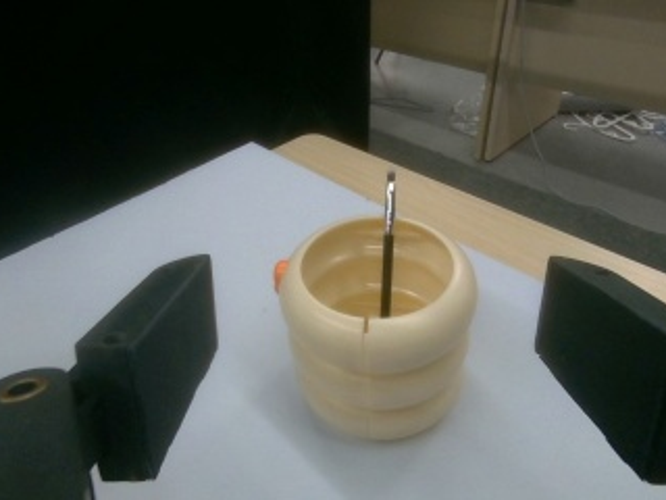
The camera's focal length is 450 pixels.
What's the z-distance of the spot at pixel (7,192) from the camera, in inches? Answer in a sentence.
The spot at pixel (7,192) appears at a camera distance of 29.7 inches.

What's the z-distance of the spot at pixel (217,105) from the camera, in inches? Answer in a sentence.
The spot at pixel (217,105) appears at a camera distance of 42.1 inches.

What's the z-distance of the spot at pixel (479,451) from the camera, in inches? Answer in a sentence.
The spot at pixel (479,451) appears at a camera distance of 10.1 inches.

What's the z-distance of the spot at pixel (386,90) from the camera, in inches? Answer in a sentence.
The spot at pixel (386,90) appears at a camera distance of 96.5 inches.

